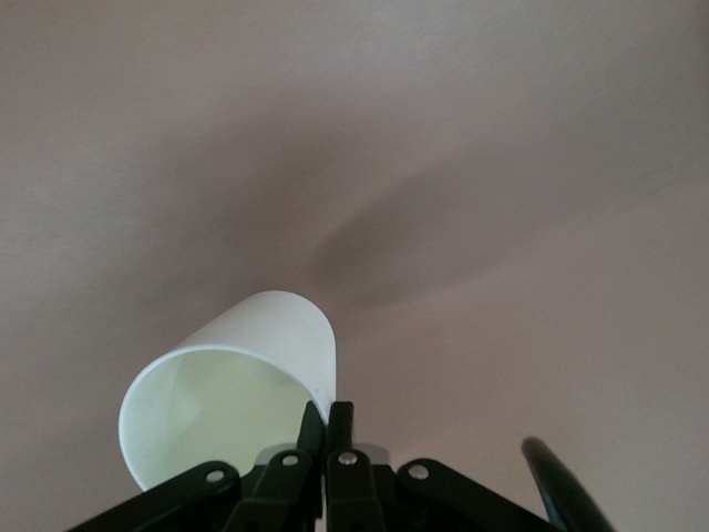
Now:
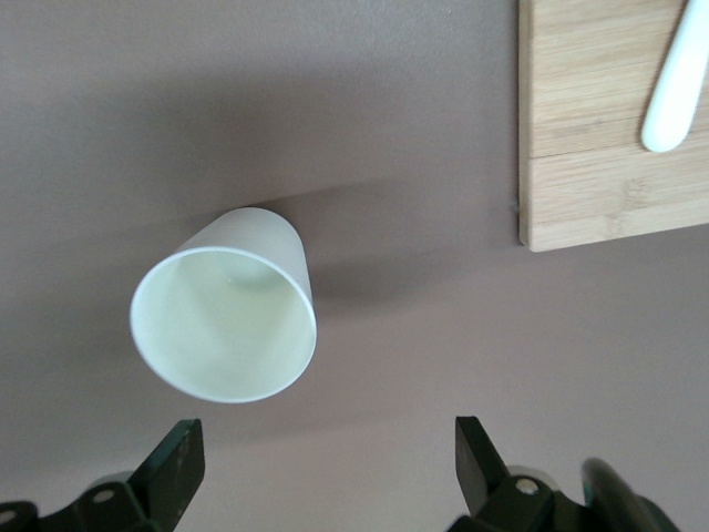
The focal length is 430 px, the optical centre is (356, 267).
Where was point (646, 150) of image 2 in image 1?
out of view
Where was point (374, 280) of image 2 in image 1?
[608, 231]
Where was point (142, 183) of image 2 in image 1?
[386, 194]
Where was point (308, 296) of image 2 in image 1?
moved
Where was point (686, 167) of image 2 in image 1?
out of view
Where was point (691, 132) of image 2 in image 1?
out of view
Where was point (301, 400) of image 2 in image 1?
[548, 371]
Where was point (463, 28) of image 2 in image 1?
out of view
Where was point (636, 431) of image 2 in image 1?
out of view
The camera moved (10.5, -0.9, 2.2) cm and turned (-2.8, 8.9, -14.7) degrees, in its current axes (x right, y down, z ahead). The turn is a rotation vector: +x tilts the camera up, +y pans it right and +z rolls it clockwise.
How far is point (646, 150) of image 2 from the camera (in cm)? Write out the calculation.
Match in image 1: out of view, so can't triangulate
Depth by eye ≈ 22.2 cm
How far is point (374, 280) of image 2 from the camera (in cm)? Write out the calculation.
Match in image 1: (608, 231)
Lens distortion: small
Corrected for the turn = (608, 231) rotated by (2.8, -8.9, 14.7) degrees = (529, 266)
Disparity in x = 529 - 374 = 155 px
Pixels from centre = 529 - 356 = 173 px
Depth = (focal length × move right - pixels from centre × move ahead) / disparity = (430 × 10.5 - 173 × 2.2) / 155 = (4515 - 380.6) / 155 = 4134.4 / 155 = 26.7 cm
